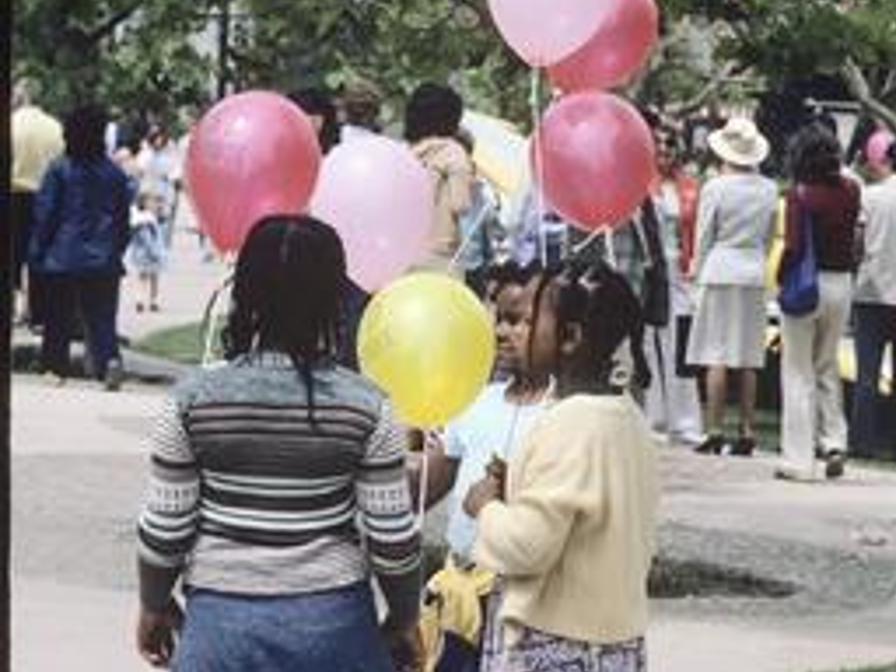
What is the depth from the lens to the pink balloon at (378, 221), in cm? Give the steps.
Edge pixels: (369, 133), (369, 294)
Real size across the line of sight ~ 33.0 cm
Apparent size = 294 - 133 = 161 px
Focal length ~ 5790 px
Depth = focal length * real size / apparent size = 5790 * 33.0 / 161 = 1186.8 cm
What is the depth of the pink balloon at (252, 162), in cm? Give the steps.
Edge pixels: (235, 94), (235, 253)
Real size across the line of sight ~ 32.0 cm
Apparent size = 253 - 94 = 159 px
Depth = focal length * real size / apparent size = 5790 * 32.0 / 159 = 1165.3 cm
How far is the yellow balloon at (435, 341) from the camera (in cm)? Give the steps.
Edge pixels: (426, 270), (426, 432)
Real size across the line of sight ~ 30.8 cm
Apparent size = 432 - 270 = 162 px
Depth = focal length * real size / apparent size = 5790 * 30.8 / 162 = 1100.8 cm
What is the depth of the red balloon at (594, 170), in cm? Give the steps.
Edge pixels: (594, 90), (594, 232)
Real size across the line of sight ~ 30.3 cm
Apparent size = 232 - 90 = 142 px
Depth = focal length * real size / apparent size = 5790 * 30.3 / 142 = 1235.5 cm
